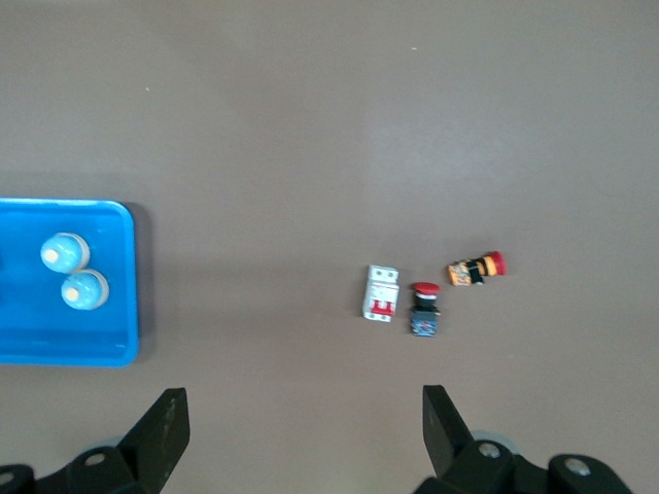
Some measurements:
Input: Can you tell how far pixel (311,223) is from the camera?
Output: 615 millimeters
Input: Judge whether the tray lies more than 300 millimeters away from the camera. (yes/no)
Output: yes
